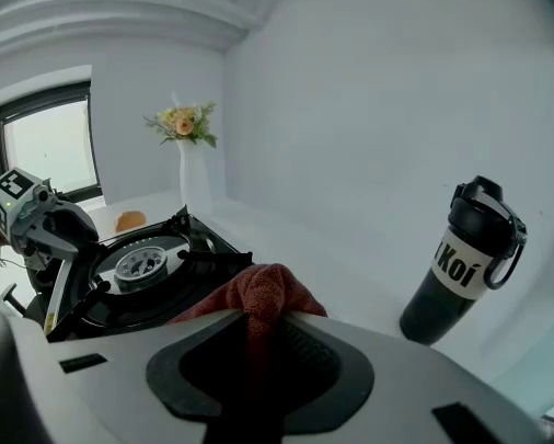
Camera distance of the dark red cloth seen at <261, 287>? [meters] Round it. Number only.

0.10

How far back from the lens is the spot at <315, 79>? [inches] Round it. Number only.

27

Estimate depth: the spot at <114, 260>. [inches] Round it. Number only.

6

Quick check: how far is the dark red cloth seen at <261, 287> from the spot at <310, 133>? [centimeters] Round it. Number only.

89

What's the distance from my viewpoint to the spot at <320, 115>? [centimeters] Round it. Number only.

74

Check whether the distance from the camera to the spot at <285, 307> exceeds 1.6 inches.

yes

